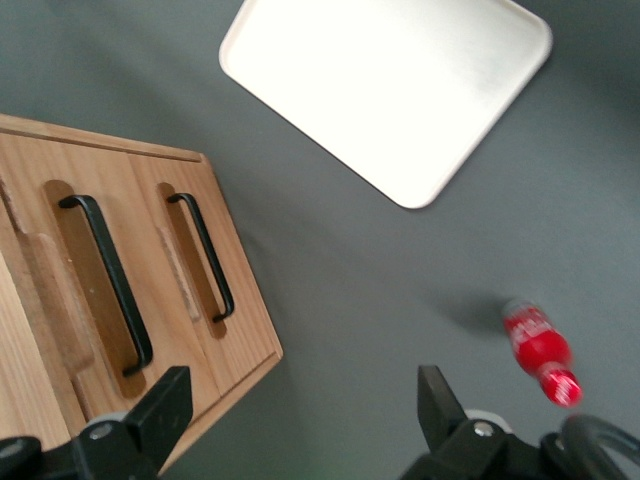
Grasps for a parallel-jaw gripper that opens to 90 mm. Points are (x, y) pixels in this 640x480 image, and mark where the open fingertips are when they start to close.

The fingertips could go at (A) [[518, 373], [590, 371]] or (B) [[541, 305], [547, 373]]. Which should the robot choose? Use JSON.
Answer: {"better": "A", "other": "finger_hits_object"}

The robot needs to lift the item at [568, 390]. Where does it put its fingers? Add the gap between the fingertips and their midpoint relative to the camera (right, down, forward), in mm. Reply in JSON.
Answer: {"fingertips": [[512, 373], [596, 368]], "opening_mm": 69, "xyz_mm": [209, 120, 350]}

